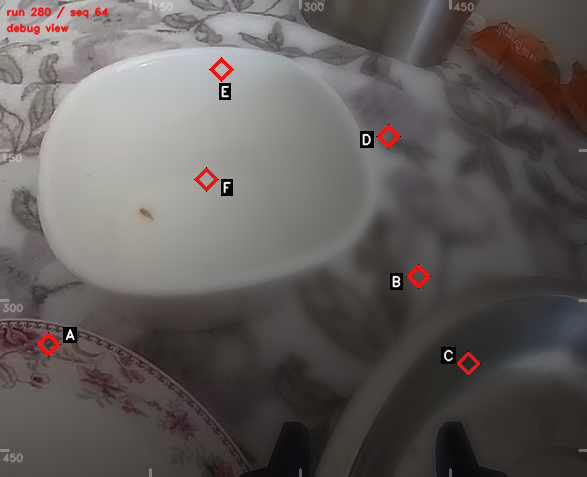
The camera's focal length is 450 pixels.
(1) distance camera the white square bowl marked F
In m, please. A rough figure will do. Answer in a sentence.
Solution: I'd estimate 0.21 m.
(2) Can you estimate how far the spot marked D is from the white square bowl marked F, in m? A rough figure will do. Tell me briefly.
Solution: roughly 0.11 m
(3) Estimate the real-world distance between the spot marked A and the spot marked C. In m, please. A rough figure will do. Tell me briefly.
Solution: Approximately 0.15 m.
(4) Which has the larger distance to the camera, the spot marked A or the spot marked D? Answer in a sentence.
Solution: That's the spot marked D.
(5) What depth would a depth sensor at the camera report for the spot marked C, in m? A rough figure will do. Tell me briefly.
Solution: Around 0.14 m.
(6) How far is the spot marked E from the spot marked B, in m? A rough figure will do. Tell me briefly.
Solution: approx 0.13 m
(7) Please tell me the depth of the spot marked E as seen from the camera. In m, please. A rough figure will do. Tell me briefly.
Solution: Close to 0.17 m.
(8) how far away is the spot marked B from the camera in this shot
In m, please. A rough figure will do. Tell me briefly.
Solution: 0.20 m or so.
